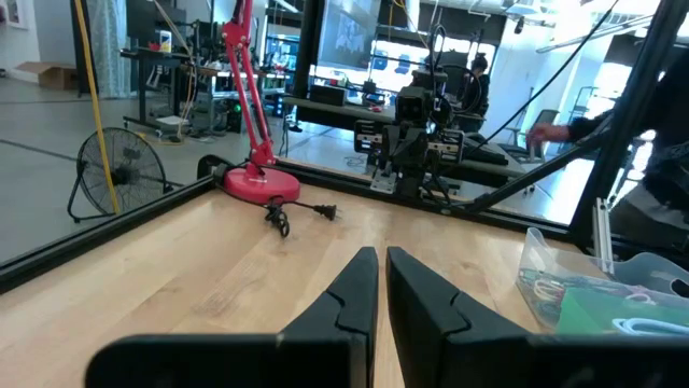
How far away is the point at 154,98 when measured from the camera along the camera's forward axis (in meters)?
4.385

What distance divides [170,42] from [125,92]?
0.997 metres

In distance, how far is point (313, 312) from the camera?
0.218 feet

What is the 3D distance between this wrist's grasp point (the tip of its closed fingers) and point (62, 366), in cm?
29.4

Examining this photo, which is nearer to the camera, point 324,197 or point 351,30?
point 324,197

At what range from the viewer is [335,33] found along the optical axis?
124.4 centimetres

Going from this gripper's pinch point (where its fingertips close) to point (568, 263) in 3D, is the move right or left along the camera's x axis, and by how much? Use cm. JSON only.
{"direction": "right", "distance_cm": 35.3}

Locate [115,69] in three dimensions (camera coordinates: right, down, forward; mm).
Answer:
(-2853, -1576, 4244)

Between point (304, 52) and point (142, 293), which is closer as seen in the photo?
point (142, 293)

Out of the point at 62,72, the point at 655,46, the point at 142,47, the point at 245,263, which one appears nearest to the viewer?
the point at 245,263

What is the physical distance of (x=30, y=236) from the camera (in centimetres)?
183.7

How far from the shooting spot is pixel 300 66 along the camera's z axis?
1.119m

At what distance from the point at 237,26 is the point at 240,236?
0.373 metres

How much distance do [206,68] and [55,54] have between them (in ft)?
8.496

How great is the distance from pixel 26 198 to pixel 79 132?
1.565m

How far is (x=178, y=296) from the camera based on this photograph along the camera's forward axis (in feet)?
1.168

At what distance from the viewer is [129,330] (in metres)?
0.304

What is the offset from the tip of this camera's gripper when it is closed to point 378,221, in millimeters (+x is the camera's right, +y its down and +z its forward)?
(45, 24, 515)

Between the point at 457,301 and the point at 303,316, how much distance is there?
31mm

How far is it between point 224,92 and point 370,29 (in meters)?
2.797

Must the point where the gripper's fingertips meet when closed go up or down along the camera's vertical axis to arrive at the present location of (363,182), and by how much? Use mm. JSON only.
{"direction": "up", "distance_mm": 53}

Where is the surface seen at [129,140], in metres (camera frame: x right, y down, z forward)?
(-1.287, -0.336, 2.042)

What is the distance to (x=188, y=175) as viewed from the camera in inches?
113.54

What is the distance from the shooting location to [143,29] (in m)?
3.888

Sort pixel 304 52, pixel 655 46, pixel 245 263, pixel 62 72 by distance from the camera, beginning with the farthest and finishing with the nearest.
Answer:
pixel 62 72, pixel 304 52, pixel 655 46, pixel 245 263

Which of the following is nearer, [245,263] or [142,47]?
[245,263]

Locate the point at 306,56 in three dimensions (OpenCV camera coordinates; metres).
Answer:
(-0.131, -0.448, 1.105)
